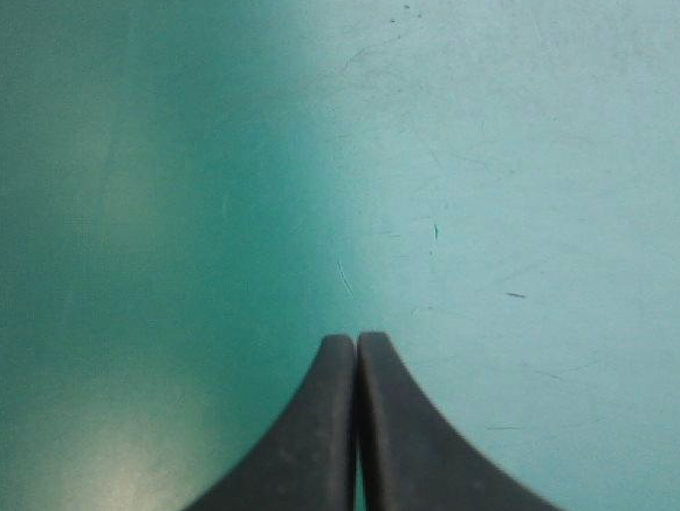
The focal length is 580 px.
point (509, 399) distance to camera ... 27.9 centimeters.
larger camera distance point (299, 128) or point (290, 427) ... Point (299, 128).
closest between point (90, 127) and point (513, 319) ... Point (513, 319).
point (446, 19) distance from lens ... 34.7 centimeters.
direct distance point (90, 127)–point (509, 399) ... 27.4 centimeters.
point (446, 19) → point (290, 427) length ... 32.1 centimeters.
